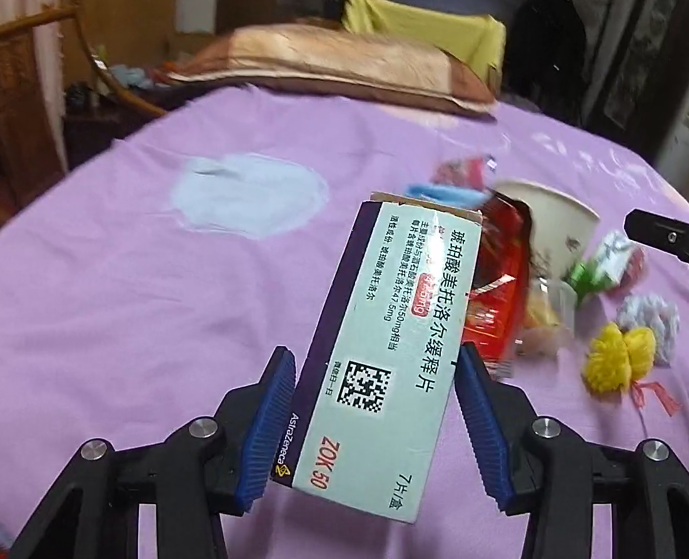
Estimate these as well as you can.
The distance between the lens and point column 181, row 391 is 18 centimetres.
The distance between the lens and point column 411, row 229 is 13 centimetres.
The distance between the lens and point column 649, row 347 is 20 centimetres.
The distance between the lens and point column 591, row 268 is 22 centimetres.
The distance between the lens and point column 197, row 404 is 18 centimetres.
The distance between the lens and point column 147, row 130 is 41 centimetres.
